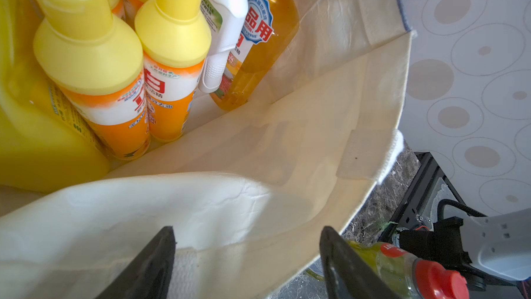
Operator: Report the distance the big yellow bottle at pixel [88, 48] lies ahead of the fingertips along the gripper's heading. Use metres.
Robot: 0.045 meters
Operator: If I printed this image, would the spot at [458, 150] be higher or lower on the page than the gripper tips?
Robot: higher
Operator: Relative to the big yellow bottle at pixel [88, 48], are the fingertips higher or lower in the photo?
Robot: lower
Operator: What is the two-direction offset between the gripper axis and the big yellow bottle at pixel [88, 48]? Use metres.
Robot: 0.082 meters left, then 0.075 meters up
